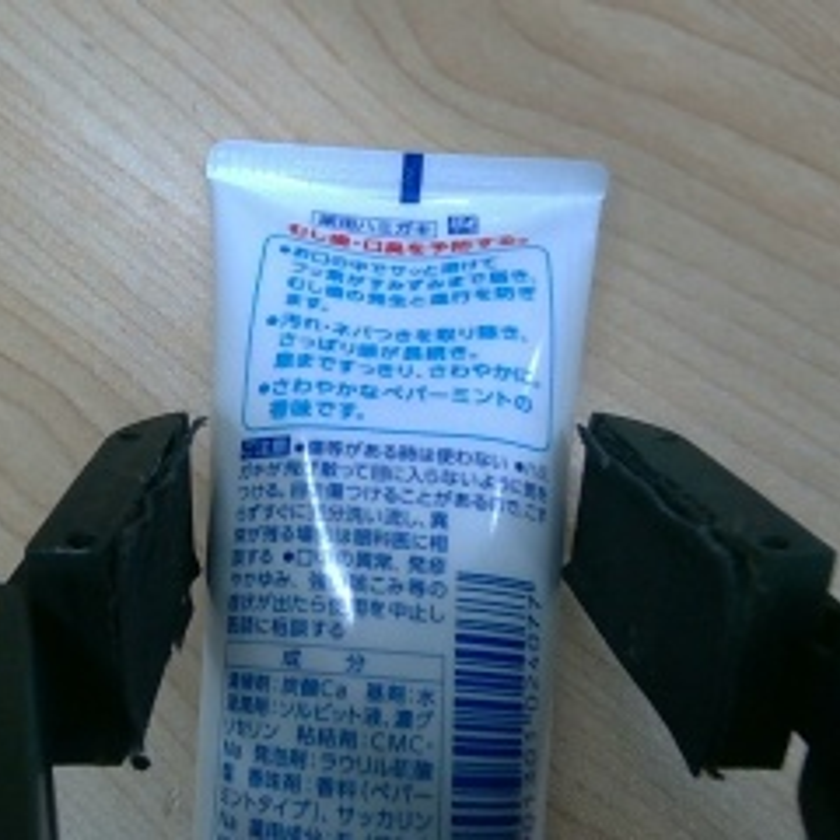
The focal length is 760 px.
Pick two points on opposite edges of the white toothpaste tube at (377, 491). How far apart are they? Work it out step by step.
True size ≈ 3.9 cm
Endpoints: (214, 489), (564, 494)
Size in the image = √((564 − 214)² + (494 − 489)²) = 350 px
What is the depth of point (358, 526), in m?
0.09
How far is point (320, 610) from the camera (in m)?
0.09
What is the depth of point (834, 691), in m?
0.06
